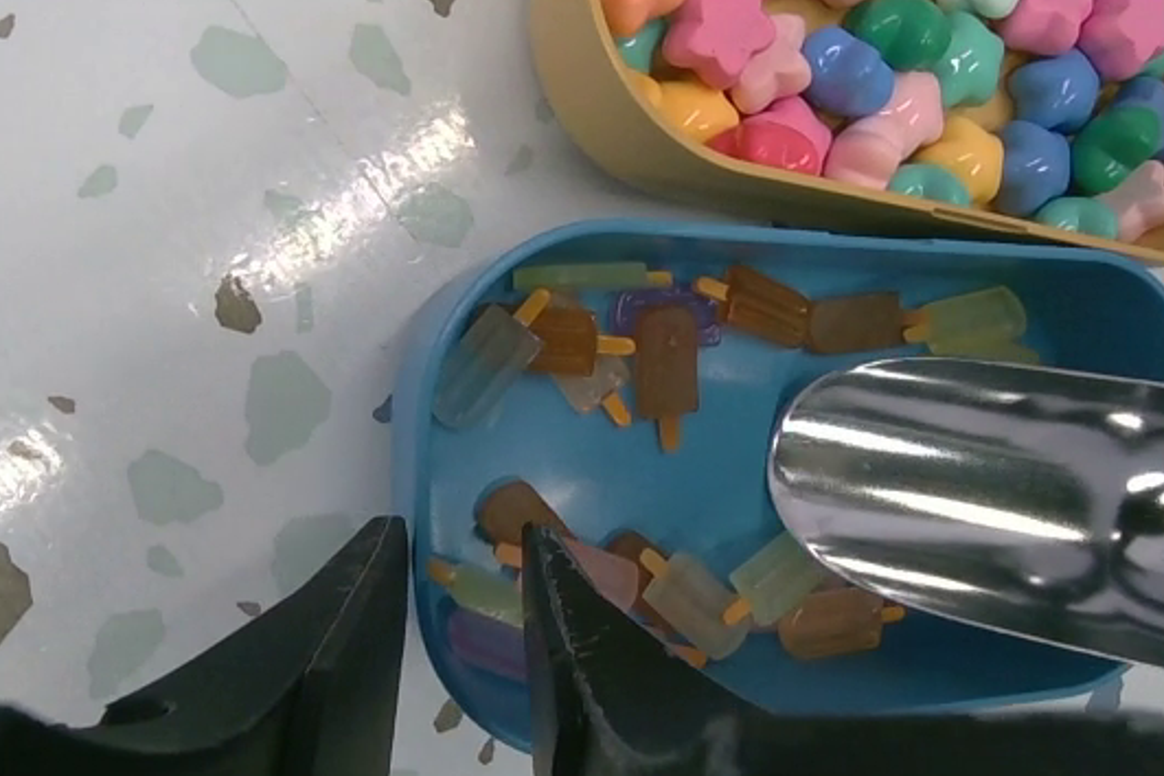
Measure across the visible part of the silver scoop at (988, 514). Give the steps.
Physical span ≈ 6.0 cm
Edge pixels: (974, 625), (1008, 364)
Span in the image = √((1008 - 974)² + (625 - 364)²) = 263 px
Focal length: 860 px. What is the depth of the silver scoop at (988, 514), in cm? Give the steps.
Distance from the camera = focal length · physical span / span in the image = 860 · 6.0 / 263 = 19.6 cm
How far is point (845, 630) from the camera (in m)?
0.207
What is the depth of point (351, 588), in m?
0.107
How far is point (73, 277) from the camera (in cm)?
16.9
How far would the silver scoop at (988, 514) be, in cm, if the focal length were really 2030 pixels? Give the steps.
Distance from the camera = focal length · physical span / span in the image = 2030 · 6.0 / 263 = 46.3 cm
